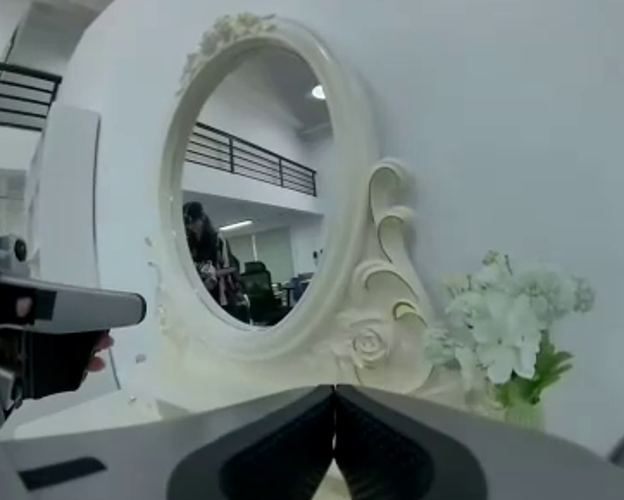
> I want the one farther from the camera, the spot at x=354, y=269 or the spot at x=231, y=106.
The farther one is the spot at x=231, y=106.
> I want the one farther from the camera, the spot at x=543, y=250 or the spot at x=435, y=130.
The farther one is the spot at x=435, y=130.
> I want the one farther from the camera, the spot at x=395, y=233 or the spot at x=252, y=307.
The farther one is the spot at x=252, y=307.
